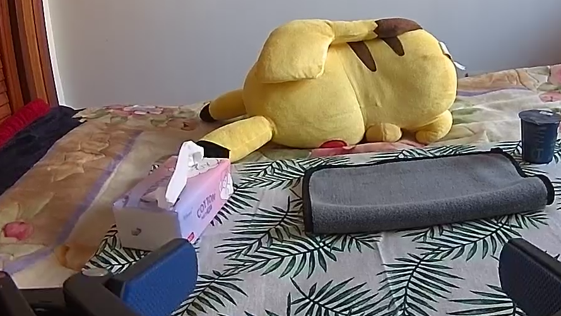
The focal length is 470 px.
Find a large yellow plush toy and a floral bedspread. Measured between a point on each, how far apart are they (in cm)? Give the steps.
Large yellow plush toy: at (324, 82), depth ≈ 75.4 cm
Floral bedspread: at (50, 222), depth ≈ 51.4 cm
Gap in the image plane ≈ 39.9 cm
Depth gap = 75.4 - 51.4 = 24.0 cm
Distance = √(gap in the image plane² + depth gap²) = √(39.9² + 24.0²) = 46.6 cm
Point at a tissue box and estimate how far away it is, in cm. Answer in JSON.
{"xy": [145, 225], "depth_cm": 44.5}
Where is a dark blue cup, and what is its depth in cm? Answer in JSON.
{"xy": [541, 125], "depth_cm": 60.7}
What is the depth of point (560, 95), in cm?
98.6
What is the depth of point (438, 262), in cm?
42.2
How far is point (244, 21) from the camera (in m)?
1.685
